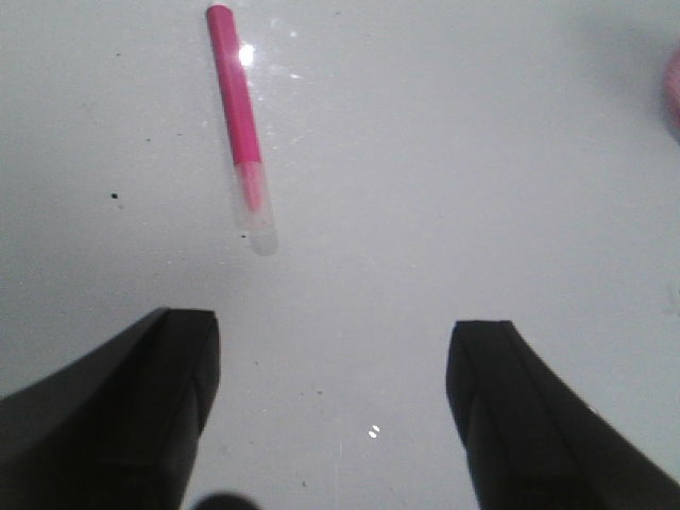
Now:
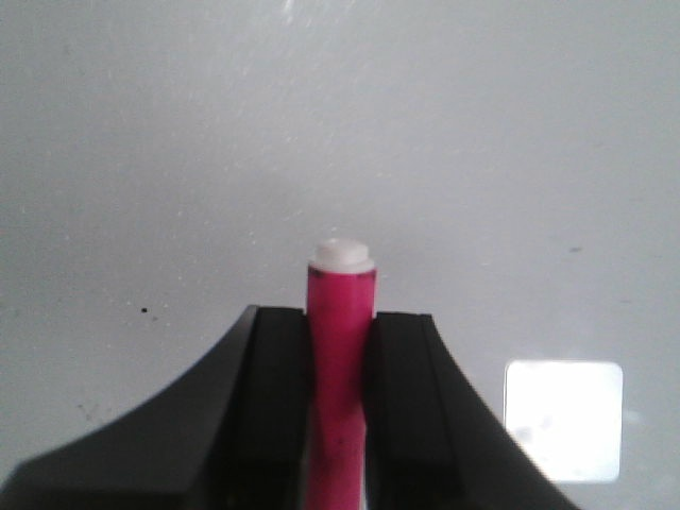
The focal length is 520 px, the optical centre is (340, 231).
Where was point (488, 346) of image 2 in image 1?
[309, 62]
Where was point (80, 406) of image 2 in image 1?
[92, 105]
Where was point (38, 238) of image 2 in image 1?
[72, 23]
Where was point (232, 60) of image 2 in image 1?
out of view
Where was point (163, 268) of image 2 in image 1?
[136, 34]
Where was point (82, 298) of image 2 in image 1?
[94, 51]
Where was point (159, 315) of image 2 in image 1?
[135, 57]
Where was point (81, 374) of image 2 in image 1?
[93, 89]
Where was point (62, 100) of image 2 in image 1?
out of view
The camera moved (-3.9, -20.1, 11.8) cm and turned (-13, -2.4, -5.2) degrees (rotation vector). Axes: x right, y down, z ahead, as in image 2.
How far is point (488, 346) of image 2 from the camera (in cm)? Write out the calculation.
In image 1: (309, 62)
Lens distortion: small
Without the rotation = (309, 62) rotated by (13, 2.4, 5.2) degrees = (352, -82)
Shift in y = -82 - 346 = -428 px
Pixels from centre = -82 - 231 = -313 px
Depth = (focal length * move down - pixels from centre * move ahead) / shift = (520 * (-20.1) - (-313) * 11.8) / (-428) = (-10452 - (-3693.4)) / (-428) = -6758.6 / (-428) = 15.8 cm
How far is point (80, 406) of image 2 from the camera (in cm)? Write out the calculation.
In image 1: (92, 105)
Lens distortion: small
Without the rotation = (92, 105) rotated by (13, 2.4, 5.2) degrees = (116, -49)
Shift in y = -49 - 406 = -455 px
Pixels from centre = -49 - 231 = -280 px
Depth = (focal length * move down - pixels from centre * move ahead) / shift = (520 * (-20.1) - (-280) * 11.8) / (-455) = (-10452 - (-3304)) / (-455) = -7148 / (-455) = 15.7 cm
